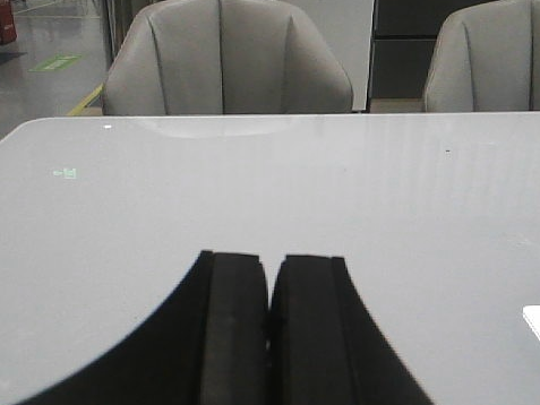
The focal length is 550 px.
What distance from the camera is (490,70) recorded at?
3.517 feet

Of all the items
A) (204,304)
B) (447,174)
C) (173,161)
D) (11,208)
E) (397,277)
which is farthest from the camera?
(173,161)

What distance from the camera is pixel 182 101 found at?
1.143m

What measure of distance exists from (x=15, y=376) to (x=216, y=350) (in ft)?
1.103

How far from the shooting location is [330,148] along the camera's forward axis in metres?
0.769

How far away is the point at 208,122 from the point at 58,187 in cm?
29.6

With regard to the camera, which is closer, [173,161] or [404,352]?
[404,352]

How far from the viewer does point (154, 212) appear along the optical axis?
0.590m

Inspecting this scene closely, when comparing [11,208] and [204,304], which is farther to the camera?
[11,208]

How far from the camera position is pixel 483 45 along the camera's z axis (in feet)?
3.496

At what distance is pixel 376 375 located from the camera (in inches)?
3.23

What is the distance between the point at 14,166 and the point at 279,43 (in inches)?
24.47

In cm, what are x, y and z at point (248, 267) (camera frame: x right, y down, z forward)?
(-0.4, 1.3, 11.3)

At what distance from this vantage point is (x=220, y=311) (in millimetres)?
97

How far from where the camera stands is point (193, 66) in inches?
45.03

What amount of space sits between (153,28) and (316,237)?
742 mm

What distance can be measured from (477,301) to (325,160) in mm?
329

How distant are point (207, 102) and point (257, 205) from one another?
616mm

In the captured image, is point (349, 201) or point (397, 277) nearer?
point (397, 277)

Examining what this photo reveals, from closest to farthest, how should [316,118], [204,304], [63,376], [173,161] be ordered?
[204,304], [63,376], [173,161], [316,118]

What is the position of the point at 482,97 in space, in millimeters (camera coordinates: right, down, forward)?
(415, -204, 1075)

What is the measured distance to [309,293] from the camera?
0.102 meters

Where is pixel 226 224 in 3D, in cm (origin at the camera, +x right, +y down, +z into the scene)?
(-4.3, 2.2, 56.1)
